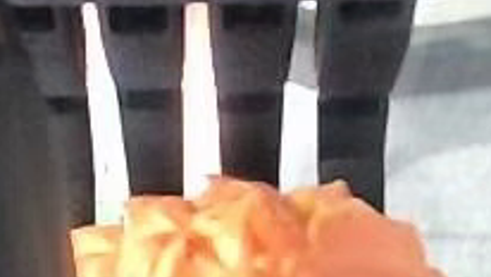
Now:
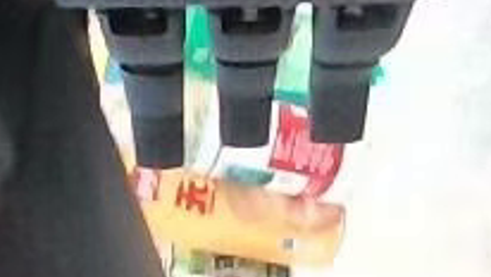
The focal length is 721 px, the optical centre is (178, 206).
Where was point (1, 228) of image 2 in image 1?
on the gripper
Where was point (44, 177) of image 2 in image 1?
on the gripper
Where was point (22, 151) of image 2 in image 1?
on the gripper
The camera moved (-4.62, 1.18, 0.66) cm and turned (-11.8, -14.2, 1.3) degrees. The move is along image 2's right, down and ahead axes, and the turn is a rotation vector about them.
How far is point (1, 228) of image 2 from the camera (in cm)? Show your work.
Match in image 1: it moves with the camera, so can't triangulate
Depth by eye ~ 6.6 cm
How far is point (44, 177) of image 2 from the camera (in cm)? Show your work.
Match in image 1: it moves with the camera, so can't triangulate
Depth by eye ~ 6.8 cm
